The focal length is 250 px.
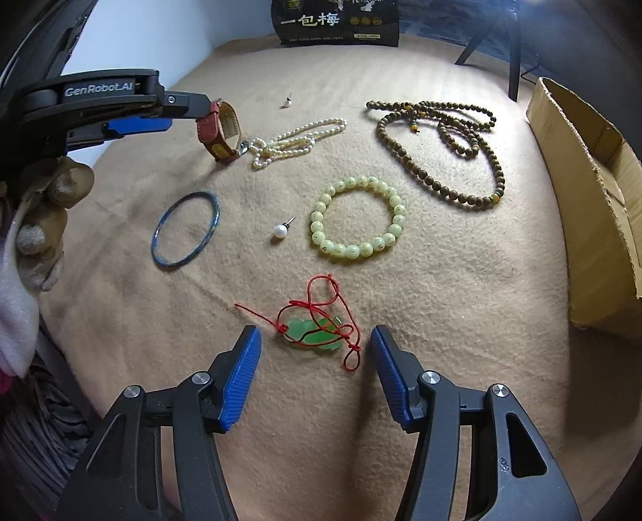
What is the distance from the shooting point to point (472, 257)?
0.124 metres

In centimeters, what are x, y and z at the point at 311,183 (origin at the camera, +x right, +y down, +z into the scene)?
(-0.3, -5.8, 16.6)

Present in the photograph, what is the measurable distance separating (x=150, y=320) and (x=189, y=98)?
15.7 centimetres

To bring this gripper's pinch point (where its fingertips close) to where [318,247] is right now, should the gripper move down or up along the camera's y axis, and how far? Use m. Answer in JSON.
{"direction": "up", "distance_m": 0.048}

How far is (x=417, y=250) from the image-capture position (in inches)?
5.22

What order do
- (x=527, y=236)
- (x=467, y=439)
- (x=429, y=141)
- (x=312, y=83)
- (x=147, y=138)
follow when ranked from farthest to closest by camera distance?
(x=147, y=138)
(x=312, y=83)
(x=429, y=141)
(x=527, y=236)
(x=467, y=439)

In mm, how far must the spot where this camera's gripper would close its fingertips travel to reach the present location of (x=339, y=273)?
36

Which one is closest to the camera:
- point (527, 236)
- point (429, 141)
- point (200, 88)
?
point (527, 236)

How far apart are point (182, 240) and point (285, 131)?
0.131 meters

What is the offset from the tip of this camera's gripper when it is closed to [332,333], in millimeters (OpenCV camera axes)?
(7, -3, -7)

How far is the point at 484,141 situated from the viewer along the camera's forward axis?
0.505 ft

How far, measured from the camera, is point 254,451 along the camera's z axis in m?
0.103

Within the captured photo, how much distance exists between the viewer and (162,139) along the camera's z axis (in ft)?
0.832

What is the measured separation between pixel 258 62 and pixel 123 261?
15.60 inches

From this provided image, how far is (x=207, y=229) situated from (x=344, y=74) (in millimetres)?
255

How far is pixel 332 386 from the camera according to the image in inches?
4.41

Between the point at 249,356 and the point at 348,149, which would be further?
the point at 348,149

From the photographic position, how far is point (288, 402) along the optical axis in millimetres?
112

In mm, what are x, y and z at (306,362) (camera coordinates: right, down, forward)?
(-5, 49, 119)

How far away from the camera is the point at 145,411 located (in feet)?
0.181

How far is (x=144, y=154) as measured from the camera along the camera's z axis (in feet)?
0.820

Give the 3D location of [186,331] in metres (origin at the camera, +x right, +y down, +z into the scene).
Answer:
(-0.082, 0.041, 0.138)

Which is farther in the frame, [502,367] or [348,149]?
[348,149]

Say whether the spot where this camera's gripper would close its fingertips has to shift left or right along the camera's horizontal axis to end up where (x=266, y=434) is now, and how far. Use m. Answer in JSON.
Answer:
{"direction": "left", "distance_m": 0.027}

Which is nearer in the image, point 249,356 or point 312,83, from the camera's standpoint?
point 249,356

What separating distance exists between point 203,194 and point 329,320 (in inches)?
5.70

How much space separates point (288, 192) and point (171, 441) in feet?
0.615
